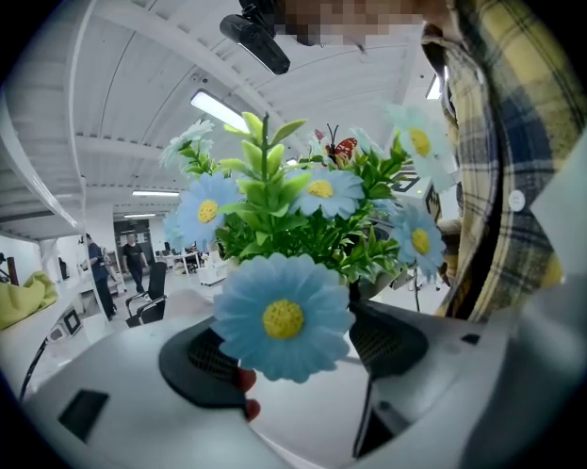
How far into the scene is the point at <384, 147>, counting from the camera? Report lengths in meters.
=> Looking through the camera, the point at <384, 147> is about 2.87m away.
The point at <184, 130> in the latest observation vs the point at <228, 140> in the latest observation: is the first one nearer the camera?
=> Yes.
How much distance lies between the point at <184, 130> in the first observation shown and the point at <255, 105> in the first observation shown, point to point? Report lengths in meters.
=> Going straight from the point at <184, 130> in the first observation shown to the point at <255, 105> in the first observation shown covers 1.40m.
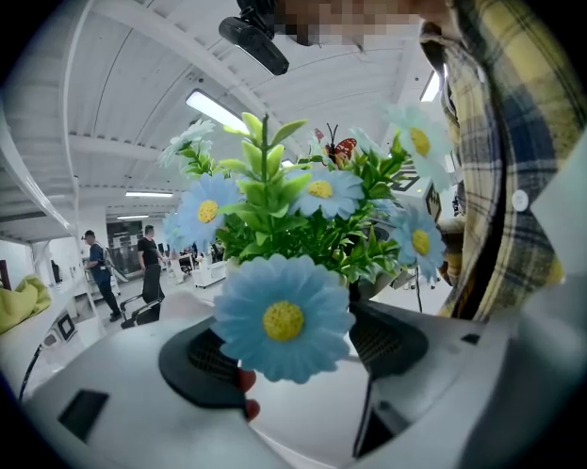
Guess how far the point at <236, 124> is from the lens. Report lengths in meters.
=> Measured from the camera, the point at <236, 124> is 1.65m away.
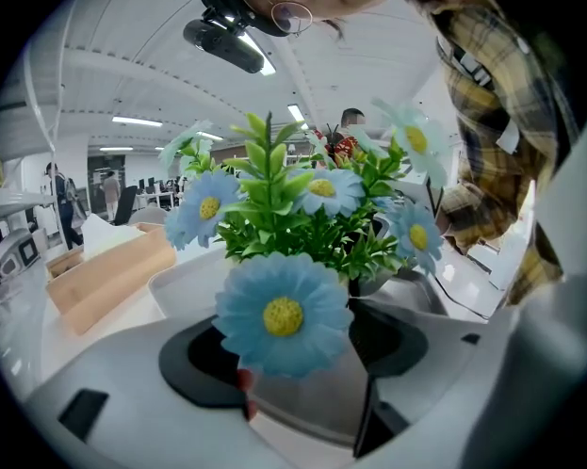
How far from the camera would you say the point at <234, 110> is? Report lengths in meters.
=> The point at <234, 110> appears at a camera distance of 1.86m.
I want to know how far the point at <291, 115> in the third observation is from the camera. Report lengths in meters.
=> The camera depth at the point at <291, 115> in the third observation is 2.09m.
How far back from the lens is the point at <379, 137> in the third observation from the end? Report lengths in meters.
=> The point at <379, 137> in the third observation from the end appears at a camera distance of 2.67m.
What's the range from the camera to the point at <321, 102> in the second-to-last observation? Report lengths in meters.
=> Measured from the camera, the point at <321, 102> in the second-to-last observation is 1.78m away.
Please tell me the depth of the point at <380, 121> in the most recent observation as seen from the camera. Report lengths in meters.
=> The depth of the point at <380, 121> in the most recent observation is 2.13m.
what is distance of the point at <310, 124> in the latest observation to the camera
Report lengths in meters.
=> The picture puts the point at <310, 124> in the latest observation at a depth of 2.44m.
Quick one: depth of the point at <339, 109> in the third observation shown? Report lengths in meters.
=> The point at <339, 109> in the third observation shown lies at roughly 1.99m from the camera.
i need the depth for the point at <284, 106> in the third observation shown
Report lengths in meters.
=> The range from the camera to the point at <284, 106> in the third observation shown is 1.87m.
